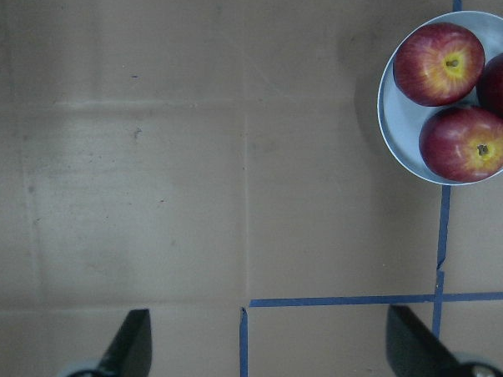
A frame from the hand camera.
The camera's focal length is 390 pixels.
the apple at [439, 62] offset left or right:
Right 17 centimetres
TCP to the apple at [439, 62] along tool axis:
21 centimetres
